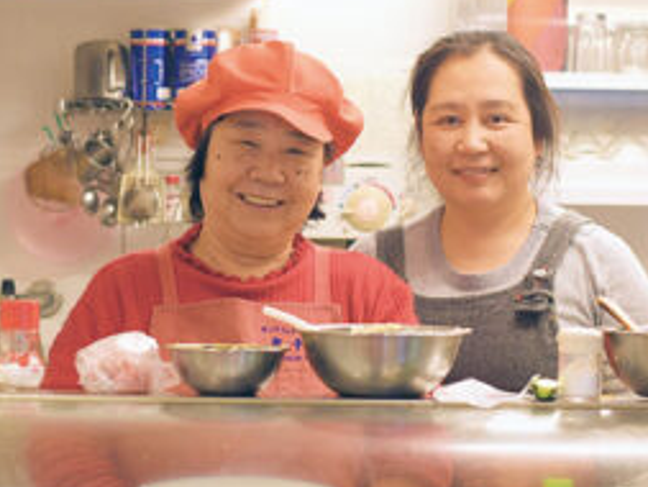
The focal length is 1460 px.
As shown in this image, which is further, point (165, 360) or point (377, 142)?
point (377, 142)

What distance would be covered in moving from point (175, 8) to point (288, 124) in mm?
2192

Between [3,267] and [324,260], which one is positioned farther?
[3,267]

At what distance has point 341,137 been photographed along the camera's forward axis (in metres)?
2.79

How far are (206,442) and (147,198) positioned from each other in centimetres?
262

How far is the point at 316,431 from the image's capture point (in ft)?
6.63

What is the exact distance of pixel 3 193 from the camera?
477cm

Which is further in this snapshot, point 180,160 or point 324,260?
point 180,160

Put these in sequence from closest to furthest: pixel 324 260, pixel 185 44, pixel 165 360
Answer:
pixel 165 360 < pixel 324 260 < pixel 185 44

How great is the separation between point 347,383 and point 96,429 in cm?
36

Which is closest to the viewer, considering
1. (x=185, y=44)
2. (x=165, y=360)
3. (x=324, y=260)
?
(x=165, y=360)

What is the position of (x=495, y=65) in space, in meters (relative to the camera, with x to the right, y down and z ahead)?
(0.37, -0.38, 3.14)

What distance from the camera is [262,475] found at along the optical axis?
200 centimetres

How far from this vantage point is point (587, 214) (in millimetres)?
4849

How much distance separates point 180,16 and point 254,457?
2974 millimetres

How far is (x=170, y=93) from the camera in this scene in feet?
15.1

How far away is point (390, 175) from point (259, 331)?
6.33 feet

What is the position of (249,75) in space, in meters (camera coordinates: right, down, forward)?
(-0.14, -0.31, 2.68)

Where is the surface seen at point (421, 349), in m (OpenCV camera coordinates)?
(0.14, 0.15, 2.04)

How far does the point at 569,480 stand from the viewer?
200 centimetres

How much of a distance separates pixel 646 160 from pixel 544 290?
1455 millimetres

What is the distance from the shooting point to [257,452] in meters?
2.01

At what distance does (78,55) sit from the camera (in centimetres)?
461
